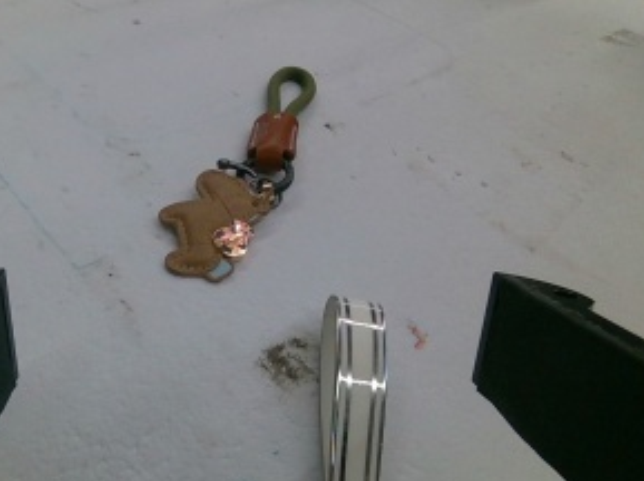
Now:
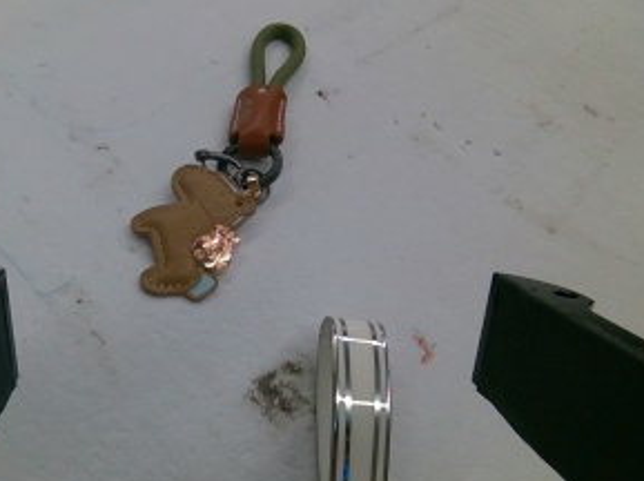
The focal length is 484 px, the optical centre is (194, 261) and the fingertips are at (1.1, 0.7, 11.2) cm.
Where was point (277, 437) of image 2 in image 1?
[283, 399]
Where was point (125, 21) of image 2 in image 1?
[158, 56]
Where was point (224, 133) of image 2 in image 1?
[243, 149]
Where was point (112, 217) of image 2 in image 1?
[142, 209]
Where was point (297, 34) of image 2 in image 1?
[309, 77]
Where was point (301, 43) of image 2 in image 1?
[312, 84]
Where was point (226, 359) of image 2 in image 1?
[239, 331]
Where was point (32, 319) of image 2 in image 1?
[67, 286]
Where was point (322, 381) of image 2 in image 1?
[325, 354]
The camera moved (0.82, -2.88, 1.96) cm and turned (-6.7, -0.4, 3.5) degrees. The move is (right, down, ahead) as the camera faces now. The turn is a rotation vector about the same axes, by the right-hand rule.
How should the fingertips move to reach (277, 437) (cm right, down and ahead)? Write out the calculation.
Same point in image 1: (283, 399)
Lens distortion: small
Corrected for the turn = (283, 399) rotated by (6.7, 0.4, -3.5) degrees = (291, 334)
Shift in y = 334 - 437 = -103 px
Pixels from centre = 334 - 261 = 73 px
Depth = (focal length * move down - pixels from centre * move ahead) / shift = (484 * (-2.88) - 73 * 1.96) / (-103) = (-1393.92 - 143.08) / (-103) = -1537 / (-103) = 14.9 cm
Right of the camera = (x - centre x) * depth / focal length = (277 - 194) * 14.9 / 484 = 2.6 cm
Down from the camera = (y - centre y) * depth / focal length = (437 - 261) * 14.9 / 484 = 5.4 cm
From the fingertips = (right, down, depth) - fingertips = (2.6, 5.4, 14.9) - (1.1, 0.7, 11.2) = (1.5, 4.7, 3.7) cm
Between the fingers? no
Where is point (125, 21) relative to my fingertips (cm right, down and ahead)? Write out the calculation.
Same point in image 1: (158, 56)
Lens distortion: small
Corrected for the turn = (158, 56) rotated by (6.7, 0.4, -3.5) degrees = (144, -12)
Shift in y = -12 - 21 = -33 px
Pixels from centre = -12 - 261 = -273 px
Depth = (focal length * move down - pixels from centre * move ahead) / shift = (484 * (-2.88) - (-273) * 1.96) / (-33) = (-1393.92 - (-535.08)) / (-33) = -858.84 / (-33) = 26.0 cm
Right of the camera: about -3.7 cm
Down from the camera: about -13.1 cm
From the fingertips = (right, down, depth) - fingertips = (-3.7, -13.1, 26.0) - (1.1, 0.7, 11.2) = (-4.8, -13.8, 14.8) cm
Between the fingers? no
